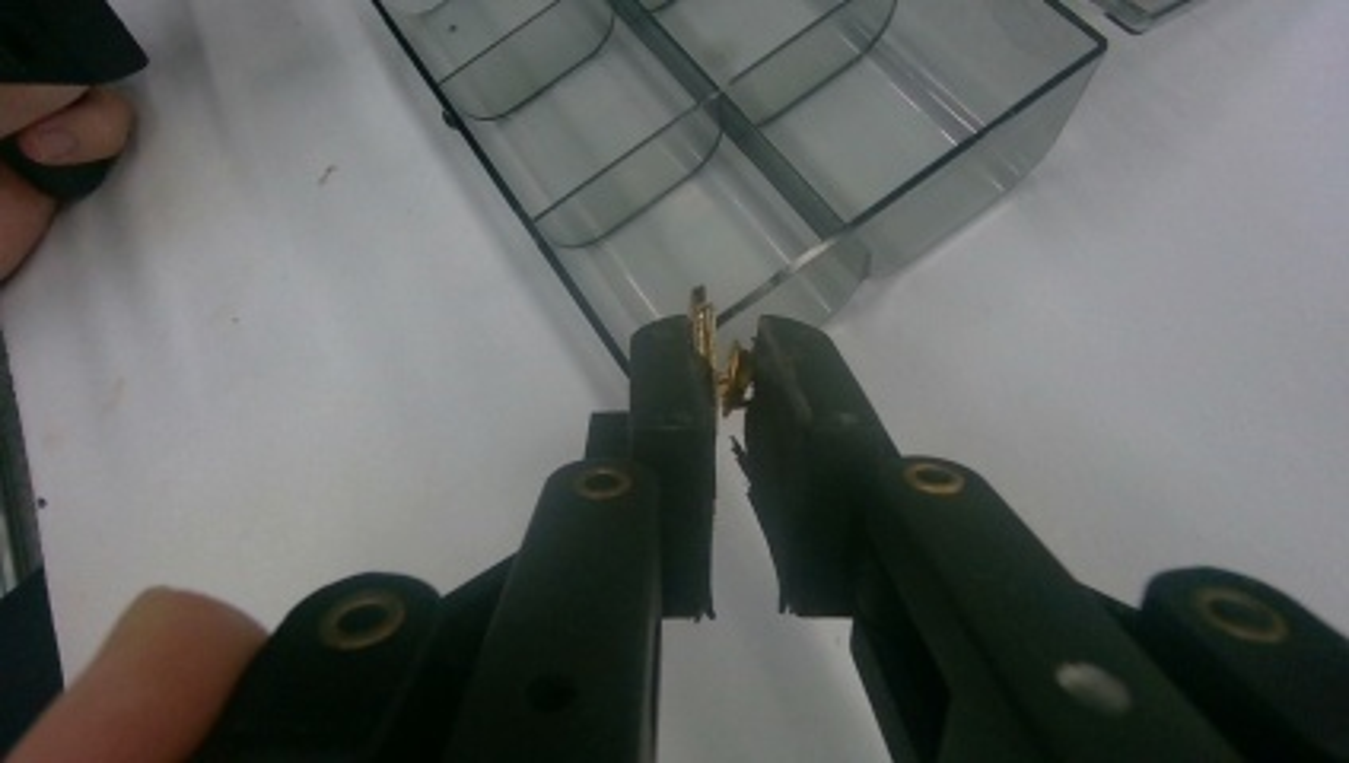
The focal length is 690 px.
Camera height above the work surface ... 0.176 meters
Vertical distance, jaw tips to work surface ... 0.067 meters
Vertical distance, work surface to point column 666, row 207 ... 0.000 meters
